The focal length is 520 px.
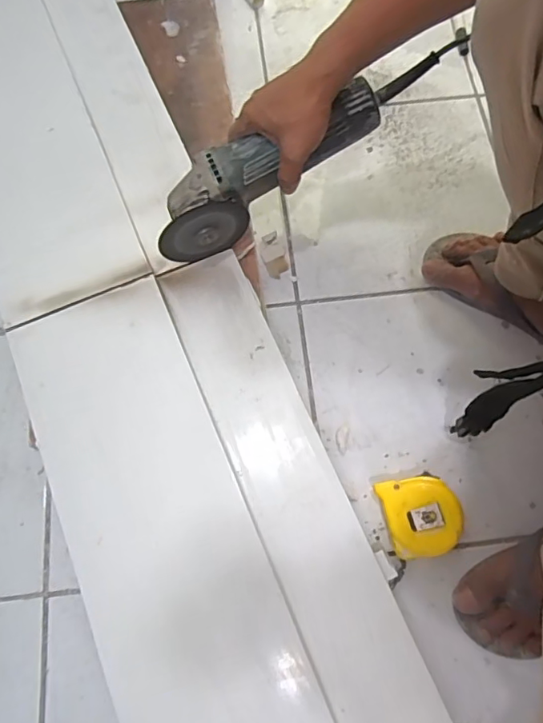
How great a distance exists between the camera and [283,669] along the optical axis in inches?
18.28

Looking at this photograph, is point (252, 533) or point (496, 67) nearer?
point (496, 67)

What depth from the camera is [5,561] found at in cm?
53.3

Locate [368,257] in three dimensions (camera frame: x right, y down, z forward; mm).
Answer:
(122, -130, 648)

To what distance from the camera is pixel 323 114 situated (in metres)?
0.48

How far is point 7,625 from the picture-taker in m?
0.52

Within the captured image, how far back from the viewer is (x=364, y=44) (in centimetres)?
43.7

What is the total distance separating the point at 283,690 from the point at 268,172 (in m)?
0.49

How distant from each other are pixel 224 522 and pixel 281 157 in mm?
364

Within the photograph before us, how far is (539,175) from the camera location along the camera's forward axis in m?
0.36

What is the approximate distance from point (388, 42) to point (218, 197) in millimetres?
208

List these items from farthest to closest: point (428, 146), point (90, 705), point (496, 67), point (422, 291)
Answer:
1. point (428, 146)
2. point (422, 291)
3. point (90, 705)
4. point (496, 67)

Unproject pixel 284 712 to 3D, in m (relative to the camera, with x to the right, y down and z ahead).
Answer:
(0.012, 0.307, 0.452)

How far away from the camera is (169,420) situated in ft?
1.77

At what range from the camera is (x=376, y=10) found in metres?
0.42

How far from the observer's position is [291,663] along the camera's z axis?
1.530 ft

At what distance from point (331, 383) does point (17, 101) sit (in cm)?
54.9

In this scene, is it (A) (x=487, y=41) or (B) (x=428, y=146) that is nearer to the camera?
(A) (x=487, y=41)

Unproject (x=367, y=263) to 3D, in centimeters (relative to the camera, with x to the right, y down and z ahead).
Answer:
(12.0, -12.3, 64.7)

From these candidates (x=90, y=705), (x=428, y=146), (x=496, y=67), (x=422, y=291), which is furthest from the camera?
(x=428, y=146)

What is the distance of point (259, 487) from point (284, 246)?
30.5 cm

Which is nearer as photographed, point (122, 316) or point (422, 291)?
point (122, 316)

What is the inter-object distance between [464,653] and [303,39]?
2.702ft
